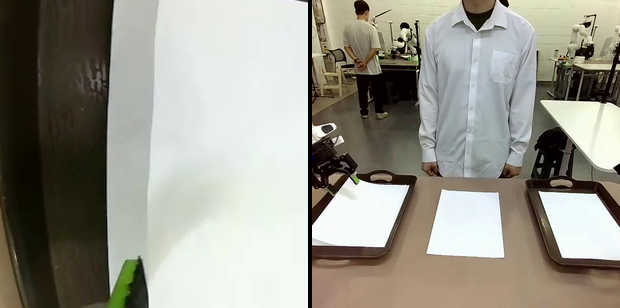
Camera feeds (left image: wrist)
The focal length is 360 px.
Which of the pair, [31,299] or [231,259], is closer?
[31,299]

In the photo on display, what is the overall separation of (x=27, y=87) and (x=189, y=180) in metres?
0.10

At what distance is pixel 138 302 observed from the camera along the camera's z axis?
0.13 metres

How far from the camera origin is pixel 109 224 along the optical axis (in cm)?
18.8

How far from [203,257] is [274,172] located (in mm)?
69

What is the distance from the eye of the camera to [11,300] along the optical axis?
0.634ft

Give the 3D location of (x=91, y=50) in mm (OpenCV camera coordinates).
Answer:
(-29, -46, 156)

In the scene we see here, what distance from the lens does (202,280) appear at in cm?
22.5

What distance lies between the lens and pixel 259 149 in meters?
0.20

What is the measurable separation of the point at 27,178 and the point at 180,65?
0.294ft

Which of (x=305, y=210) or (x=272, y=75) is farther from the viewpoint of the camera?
(x=305, y=210)

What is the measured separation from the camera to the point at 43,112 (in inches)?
6.27

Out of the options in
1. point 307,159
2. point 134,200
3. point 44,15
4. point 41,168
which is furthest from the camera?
point 307,159

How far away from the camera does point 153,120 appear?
0.17 metres

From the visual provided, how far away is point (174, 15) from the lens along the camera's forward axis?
15.9 centimetres

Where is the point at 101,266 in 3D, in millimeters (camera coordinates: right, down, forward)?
(-30, 63, 197)

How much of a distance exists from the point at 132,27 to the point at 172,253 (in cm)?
12.8

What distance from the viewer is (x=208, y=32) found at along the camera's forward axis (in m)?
0.17

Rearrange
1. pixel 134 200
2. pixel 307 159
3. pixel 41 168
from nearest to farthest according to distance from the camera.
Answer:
1. pixel 41 168
2. pixel 134 200
3. pixel 307 159

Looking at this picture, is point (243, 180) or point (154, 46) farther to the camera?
point (243, 180)

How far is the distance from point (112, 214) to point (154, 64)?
0.256ft

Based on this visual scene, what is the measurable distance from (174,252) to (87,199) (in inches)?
2.51

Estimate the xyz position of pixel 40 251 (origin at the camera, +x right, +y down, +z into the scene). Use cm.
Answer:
(-6.0, 5.0, 17.9)
